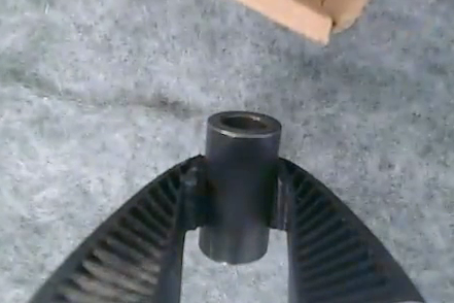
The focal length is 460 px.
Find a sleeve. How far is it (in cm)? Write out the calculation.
Location: (242, 142)
Endpoints: (240, 111), (240, 263)
Span in the image = 263 - 111 = 152 px
True span: about 4.0 cm
Distance from the camera = focal length * true span / span in the image = 460 * 4.0 / 152 = 12.1 cm
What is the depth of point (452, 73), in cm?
15.1
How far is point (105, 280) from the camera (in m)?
0.085
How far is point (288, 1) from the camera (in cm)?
10.8
